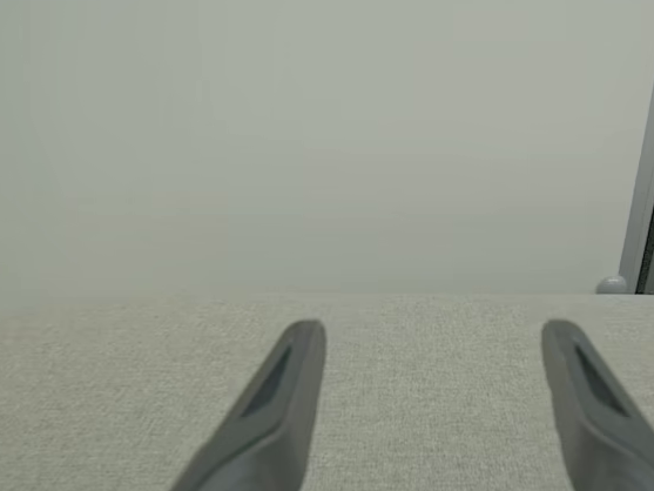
**Question:** For the log: distance between point column 617, row 145 and point column 438, row 381?
[A] 0.467 meters
[B] 0.298 meters
**Answer:** A

**Question:** I'm trying to figure out if point column 438, row 381 or point column 514, row 33 is closer to the camera. Which?
[A] point column 438, row 381
[B] point column 514, row 33
**Answer:** A

**Question:** If I'm looking through this camera, how far away is point column 565, row 221?
[A] 0.264 meters
[B] 0.423 meters
[C] 0.678 meters
**Answer:** C

**Question:** Let me know the depth of point column 617, row 145.
[A] 0.633 meters
[B] 0.432 meters
**Answer:** A

**Question:** Estimate how far point column 484, row 398 lies from point column 358, row 308 in the physical scene.
[A] 0.079 meters
[B] 0.136 meters
**Answer:** B

**Question:** Given point column 484, row 398 and point column 386, row 130, return the one closer to the camera.
[A] point column 386, row 130
[B] point column 484, row 398
**Answer:** B

**Question:** Depth reading at point column 358, row 308?
[A] 0.407 meters
[B] 0.134 meters
[C] 0.234 meters
**Answer:** A

